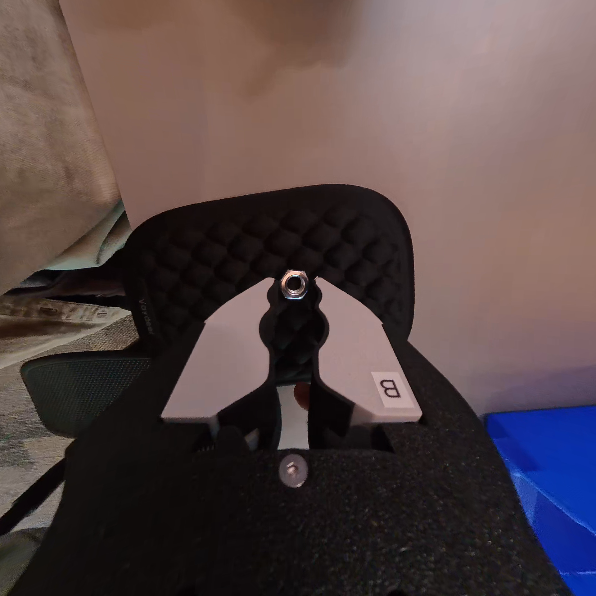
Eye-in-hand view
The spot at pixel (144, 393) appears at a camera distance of 6.9cm.
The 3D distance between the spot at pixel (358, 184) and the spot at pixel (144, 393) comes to 14.9cm.
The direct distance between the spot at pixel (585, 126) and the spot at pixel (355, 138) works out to 12.5cm.
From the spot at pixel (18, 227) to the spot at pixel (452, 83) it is 26.8cm.
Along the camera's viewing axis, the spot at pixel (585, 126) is 13.8cm out.
